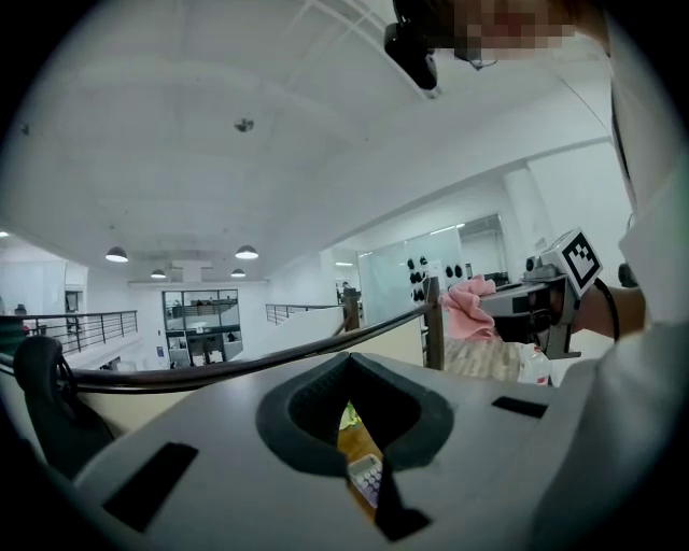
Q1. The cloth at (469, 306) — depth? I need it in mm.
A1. 166

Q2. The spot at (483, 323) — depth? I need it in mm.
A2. 159

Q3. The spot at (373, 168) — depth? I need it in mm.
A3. 2070

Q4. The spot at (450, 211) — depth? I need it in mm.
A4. 2981

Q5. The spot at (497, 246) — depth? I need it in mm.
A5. 2818

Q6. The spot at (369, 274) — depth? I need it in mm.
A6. 4606

